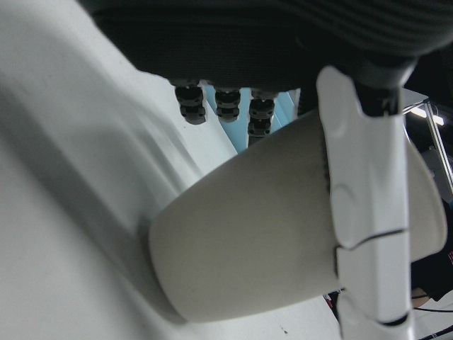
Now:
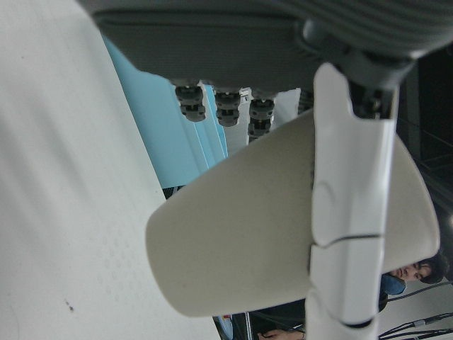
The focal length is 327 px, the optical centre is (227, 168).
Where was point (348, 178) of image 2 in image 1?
moved
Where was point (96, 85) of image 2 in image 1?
[211, 127]
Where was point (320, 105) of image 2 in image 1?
moved
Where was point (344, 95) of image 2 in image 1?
moved
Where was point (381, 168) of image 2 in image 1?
moved
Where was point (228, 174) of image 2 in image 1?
moved
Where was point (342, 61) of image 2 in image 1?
on the gripper
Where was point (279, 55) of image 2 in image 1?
on the gripper
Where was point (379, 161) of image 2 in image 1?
moved
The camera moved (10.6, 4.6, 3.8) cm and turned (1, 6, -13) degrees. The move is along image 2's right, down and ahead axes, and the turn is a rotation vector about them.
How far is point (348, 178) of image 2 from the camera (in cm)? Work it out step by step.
In image 1: it moved, so can't triangulate
Depth ≈ 7.7 cm
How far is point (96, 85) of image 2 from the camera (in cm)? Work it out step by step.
In image 1: (211, 127)
Lens distortion: small
Corrected for the turn = (211, 127) rotated by (-1, -6, 13) degrees = (186, 126)
Shift in x = 186 − 96 = 90 px
Pixels from centre = 186 − 227 = -41 px
Depth = (focal length × move right − pixels from centre × move ahead) / shift = (327 × 10.6 − (-41) × 3.8) / 90 = (3466.2 − (-155.8)) / 90 = 3622 / 90 = 40.2 cm
